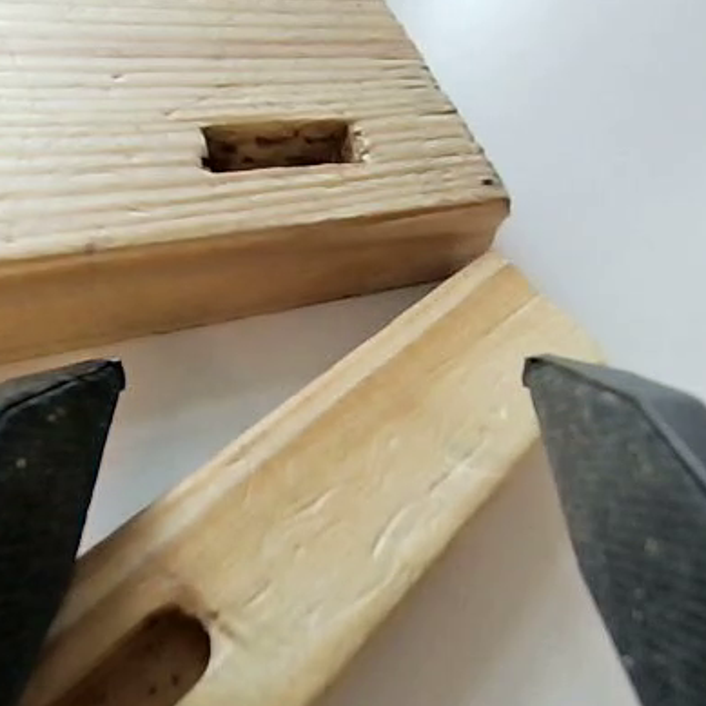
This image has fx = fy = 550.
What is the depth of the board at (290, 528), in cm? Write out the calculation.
Physical span ~ 3.6 cm
Edge pixels: (214, 460), (385, 615)
Span in the image = sqrt((385 - 214)**2 + (615 - 460)**2) = 231 px
Depth = focal length * physical span / span in the image = 550 * 3.6 / 231 = 8.6 cm
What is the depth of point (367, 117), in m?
0.13
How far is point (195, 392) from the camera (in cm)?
11.3
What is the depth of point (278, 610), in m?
0.08
